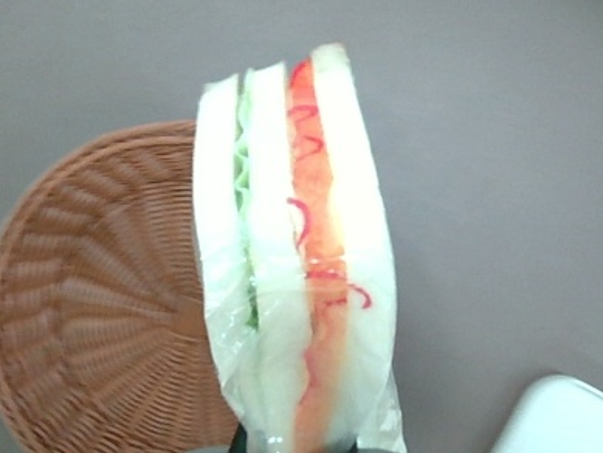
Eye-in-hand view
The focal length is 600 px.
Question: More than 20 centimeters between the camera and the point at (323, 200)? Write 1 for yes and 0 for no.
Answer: 0

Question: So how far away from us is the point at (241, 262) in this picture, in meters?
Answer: 0.139 meters

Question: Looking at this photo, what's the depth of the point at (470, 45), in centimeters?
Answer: 46.3 centimeters

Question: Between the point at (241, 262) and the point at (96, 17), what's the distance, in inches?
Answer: 16.1 inches

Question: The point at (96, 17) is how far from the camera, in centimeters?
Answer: 48.1 centimeters

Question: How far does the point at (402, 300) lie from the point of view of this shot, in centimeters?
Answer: 47.6 centimeters

